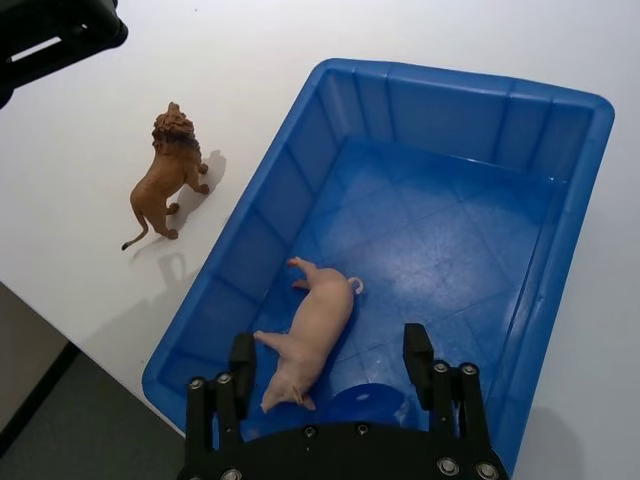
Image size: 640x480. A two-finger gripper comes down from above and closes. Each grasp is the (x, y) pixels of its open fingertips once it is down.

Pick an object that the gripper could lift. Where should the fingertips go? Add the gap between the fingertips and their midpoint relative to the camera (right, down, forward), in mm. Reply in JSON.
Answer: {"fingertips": [[133, 181], [207, 182]], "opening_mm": 72, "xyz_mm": [-121, -48, 320]}

